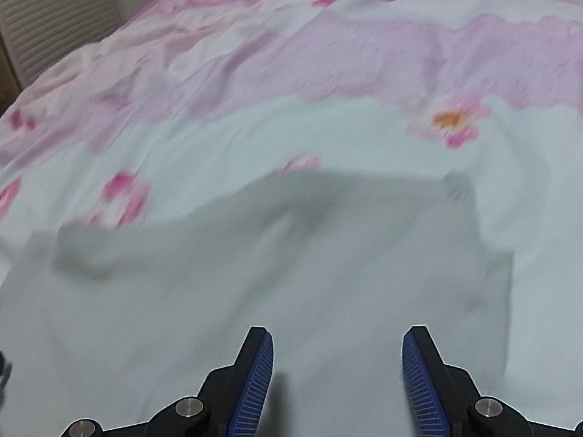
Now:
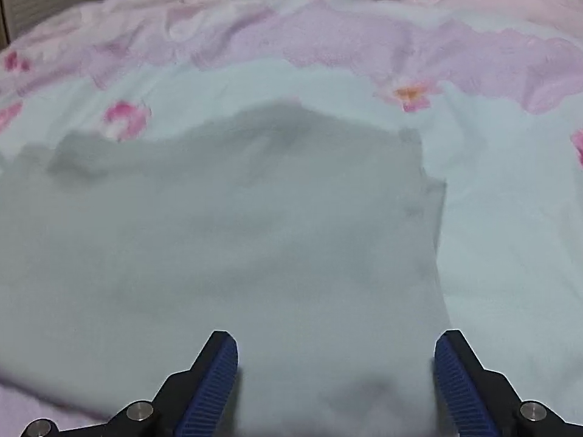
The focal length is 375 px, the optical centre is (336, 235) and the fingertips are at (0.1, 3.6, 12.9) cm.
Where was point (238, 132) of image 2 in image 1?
[249, 212]
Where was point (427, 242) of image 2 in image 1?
[495, 354]
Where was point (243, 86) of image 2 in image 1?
[251, 140]
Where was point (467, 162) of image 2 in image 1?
[531, 207]
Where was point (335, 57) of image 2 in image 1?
[355, 83]
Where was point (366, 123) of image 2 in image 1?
[404, 175]
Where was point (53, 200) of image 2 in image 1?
[61, 306]
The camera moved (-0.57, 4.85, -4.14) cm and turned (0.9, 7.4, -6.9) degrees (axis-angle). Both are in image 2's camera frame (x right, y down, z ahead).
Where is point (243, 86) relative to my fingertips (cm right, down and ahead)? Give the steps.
Match in image 1: (251, 140)
Lens distortion: too large to triangulate
Depth ≈ 26.7 cm
Right of the camera ≈ -7.2 cm
Down from the camera ≈ -11.5 cm
Offset = (right, down, depth) - fingertips = (-7.2, -11.5, 26.7) - (0.1, 3.6, 12.9) = (-7.3, -15.1, 13.8) cm
Between the fingers? no
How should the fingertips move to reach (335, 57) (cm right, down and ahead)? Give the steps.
Match in image 1: (355, 83)
Lens distortion: too large to triangulate
Depth ≈ 29.8 cm
Right of the camera ≈ -0.1 cm
Down from the camera ≈ -15.4 cm
Offset = (right, down, depth) - fingertips = (-0.1, -15.4, 29.8) - (0.1, 3.6, 12.9) = (-0.2, -19.0, 16.9) cm
Between the fingers? no
